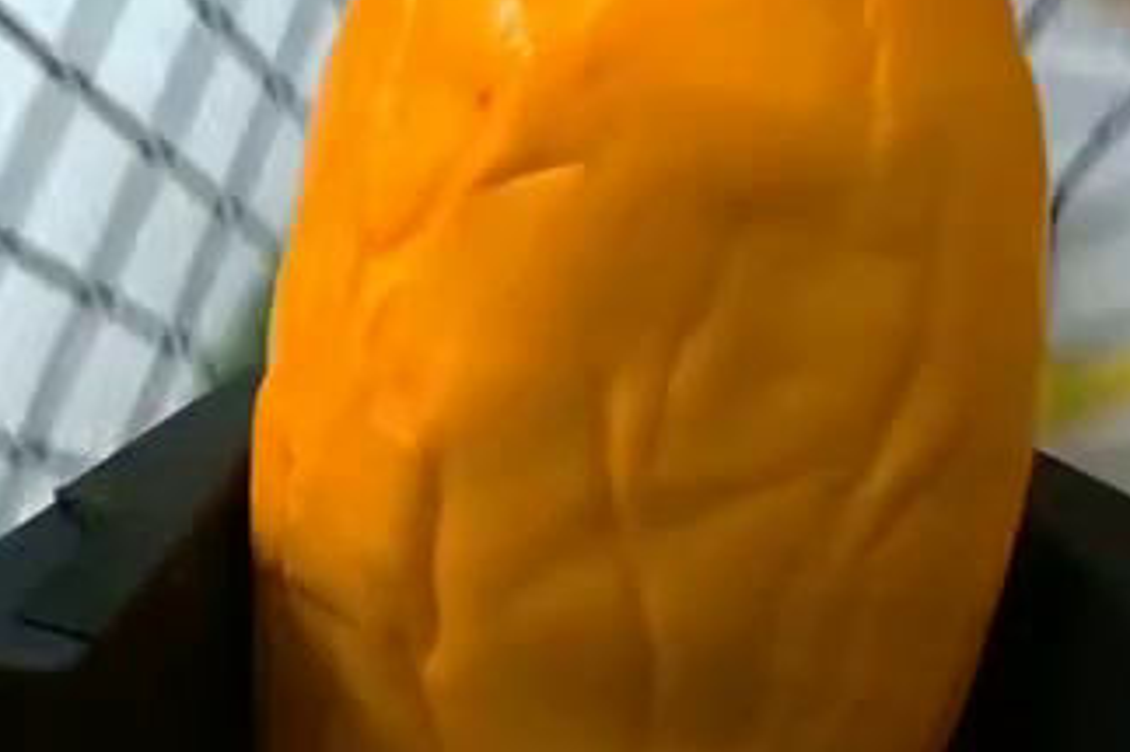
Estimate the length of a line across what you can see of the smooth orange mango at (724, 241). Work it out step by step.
Real span ≈ 4.8 cm
Endpoints: (292, 241), (1044, 241)
Span in the image = 1044 − 292 = 752 px
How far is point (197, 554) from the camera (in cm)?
7.0
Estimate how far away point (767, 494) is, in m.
0.063
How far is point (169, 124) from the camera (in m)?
0.273
